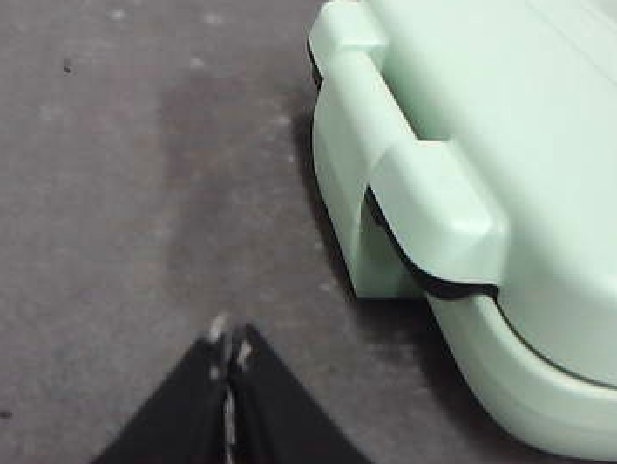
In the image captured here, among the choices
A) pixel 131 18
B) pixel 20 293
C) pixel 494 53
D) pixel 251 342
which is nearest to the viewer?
pixel 251 342

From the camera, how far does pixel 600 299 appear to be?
213 mm

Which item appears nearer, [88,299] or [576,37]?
[88,299]

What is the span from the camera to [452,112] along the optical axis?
27.8cm

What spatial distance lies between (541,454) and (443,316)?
0.052 meters

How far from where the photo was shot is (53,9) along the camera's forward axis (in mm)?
491

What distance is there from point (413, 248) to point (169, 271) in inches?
4.28

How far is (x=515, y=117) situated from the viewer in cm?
27.4

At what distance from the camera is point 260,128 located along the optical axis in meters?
0.411

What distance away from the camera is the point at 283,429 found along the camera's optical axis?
9.0 centimetres

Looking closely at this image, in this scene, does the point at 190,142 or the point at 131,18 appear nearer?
the point at 190,142

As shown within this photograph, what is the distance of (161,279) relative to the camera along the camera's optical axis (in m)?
0.306

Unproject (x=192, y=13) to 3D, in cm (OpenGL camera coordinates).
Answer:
(-7.8, 14.8, -52.1)

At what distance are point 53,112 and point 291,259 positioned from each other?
0.508 feet

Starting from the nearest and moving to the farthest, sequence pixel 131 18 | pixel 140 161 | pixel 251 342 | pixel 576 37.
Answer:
pixel 251 342 → pixel 576 37 → pixel 140 161 → pixel 131 18

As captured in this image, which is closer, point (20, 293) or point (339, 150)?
point (20, 293)

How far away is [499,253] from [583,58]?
12.8 centimetres

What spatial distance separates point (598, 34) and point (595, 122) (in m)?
0.089

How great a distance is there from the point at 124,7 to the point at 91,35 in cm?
5.2

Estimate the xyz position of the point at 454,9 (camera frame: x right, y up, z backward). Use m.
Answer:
(0.064, 0.098, -0.349)

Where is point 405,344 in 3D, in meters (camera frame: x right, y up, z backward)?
(0.035, -0.041, -0.300)

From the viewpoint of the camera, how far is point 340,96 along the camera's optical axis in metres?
0.315

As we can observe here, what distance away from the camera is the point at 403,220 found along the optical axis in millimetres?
253
